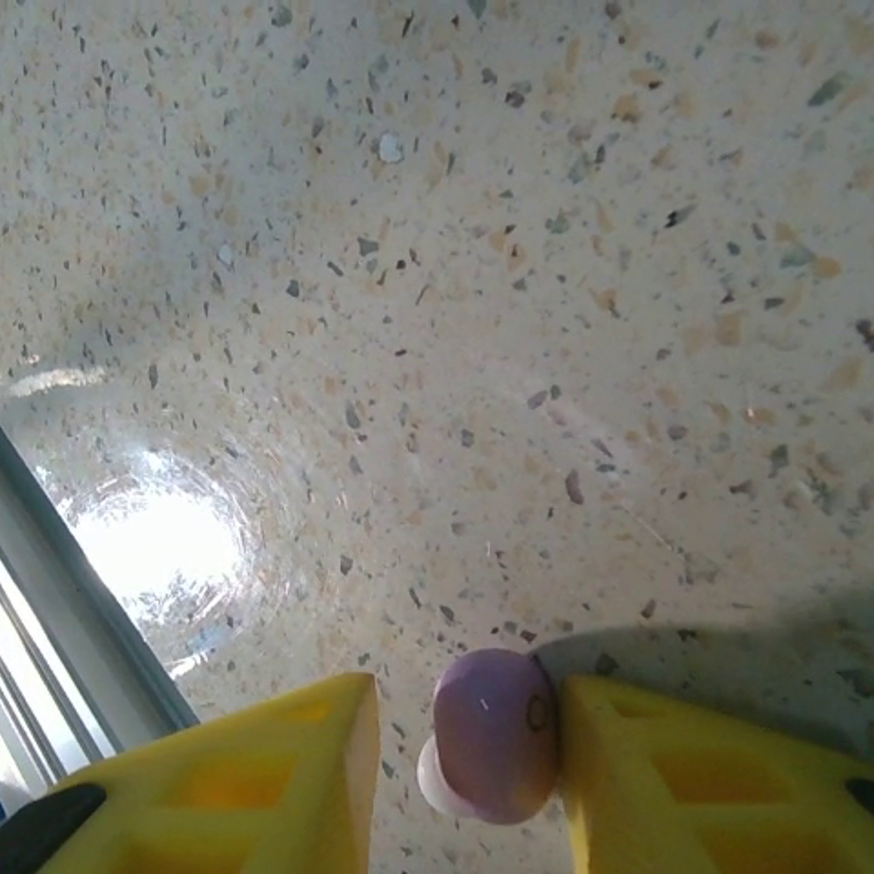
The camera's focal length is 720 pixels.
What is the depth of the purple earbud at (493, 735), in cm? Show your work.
True size ≈ 2.2 cm
Opposite edges: (478, 818), (510, 650)
Apparent size = √((510 − 478)² + (818 − 650)²) = 171 px
Depth = focal length × true size ÷ apparent size = 720 × 2.2 ÷ 171 = 9.3 cm
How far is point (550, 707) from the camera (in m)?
0.09
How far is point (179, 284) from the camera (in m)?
0.13
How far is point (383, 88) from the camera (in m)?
0.10
